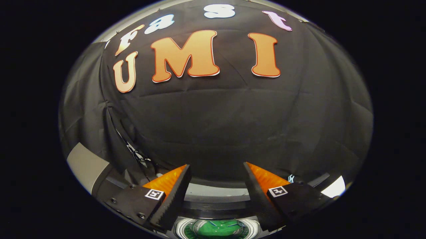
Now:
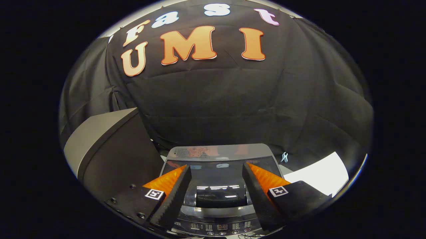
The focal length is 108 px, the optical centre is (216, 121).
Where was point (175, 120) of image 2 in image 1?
[172, 145]
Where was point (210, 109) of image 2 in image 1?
[211, 137]
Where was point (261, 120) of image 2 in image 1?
[270, 148]
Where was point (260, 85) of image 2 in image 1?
[272, 109]
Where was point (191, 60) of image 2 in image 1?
[187, 77]
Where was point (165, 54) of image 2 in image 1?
[156, 69]
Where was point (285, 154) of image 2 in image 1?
[292, 176]
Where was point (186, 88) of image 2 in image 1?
[182, 112]
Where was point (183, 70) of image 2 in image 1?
[178, 90]
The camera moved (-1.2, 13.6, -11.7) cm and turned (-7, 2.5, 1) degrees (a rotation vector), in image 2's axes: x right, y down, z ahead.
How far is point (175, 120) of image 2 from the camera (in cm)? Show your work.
Same point in image 1: (172, 145)
Lens distortion: too large to triangulate
Depth by eye ≈ 87.2 cm
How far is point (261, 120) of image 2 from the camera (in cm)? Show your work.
Same point in image 1: (270, 148)
Lens distortion: too large to triangulate
Depth by eye ≈ 81.4 cm
